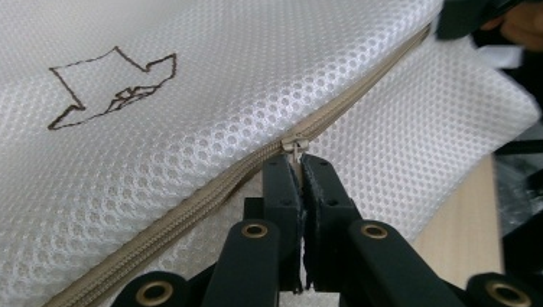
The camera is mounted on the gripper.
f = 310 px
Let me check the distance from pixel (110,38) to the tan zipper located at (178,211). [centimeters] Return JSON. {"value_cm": 14.9}
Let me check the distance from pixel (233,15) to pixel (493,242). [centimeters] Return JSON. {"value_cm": 20.6}
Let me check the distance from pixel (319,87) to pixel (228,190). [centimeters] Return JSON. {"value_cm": 4.7}
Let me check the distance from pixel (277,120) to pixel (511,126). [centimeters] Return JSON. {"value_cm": 13.3}
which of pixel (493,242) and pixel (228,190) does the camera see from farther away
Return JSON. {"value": "pixel (493,242)"}
